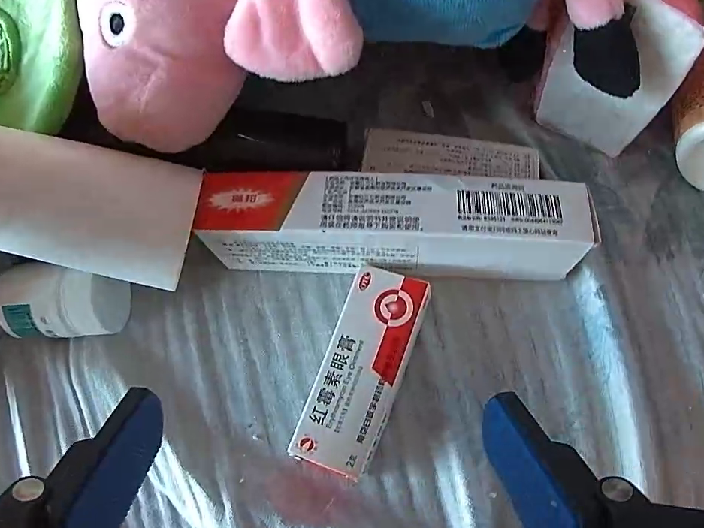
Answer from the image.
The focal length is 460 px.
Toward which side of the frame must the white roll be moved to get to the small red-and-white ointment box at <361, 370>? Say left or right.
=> Right
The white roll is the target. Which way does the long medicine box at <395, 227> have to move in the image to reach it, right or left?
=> Left
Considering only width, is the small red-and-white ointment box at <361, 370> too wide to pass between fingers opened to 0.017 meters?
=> Yes
